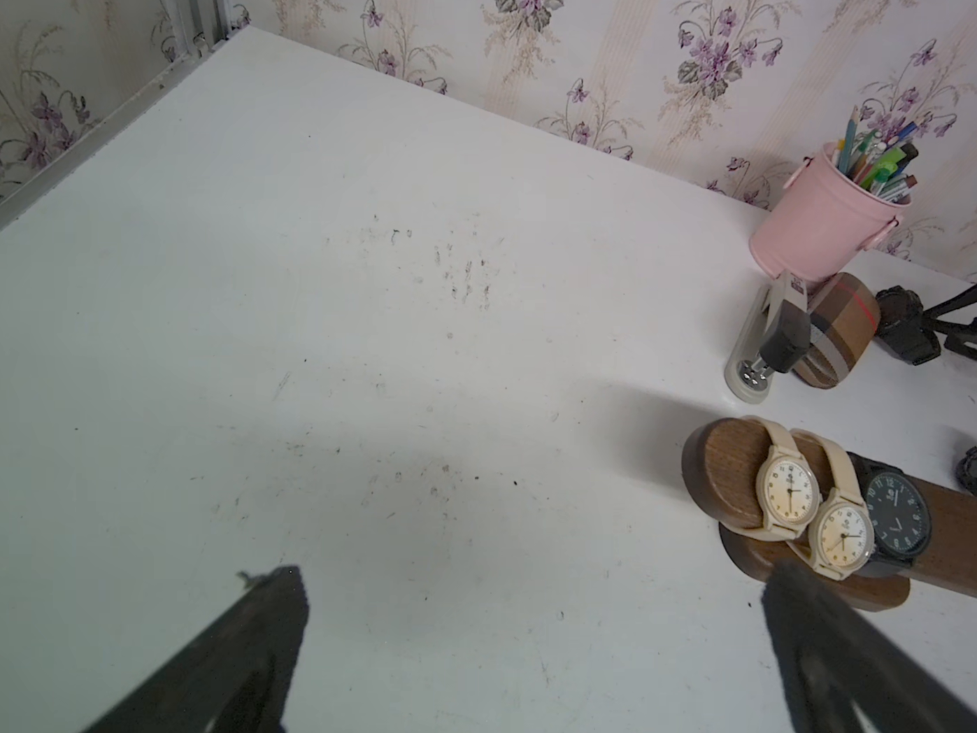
* **gripper lateral delta to the stapler:** 17.9 cm right.
* **the stapler approach depth from the fingertips:** 25.0 cm.
* **the black-dial watch ahead of fingertips along the tool axis:** 11.4 cm.
* **the black-dial watch sideways correction:** 18.7 cm right.
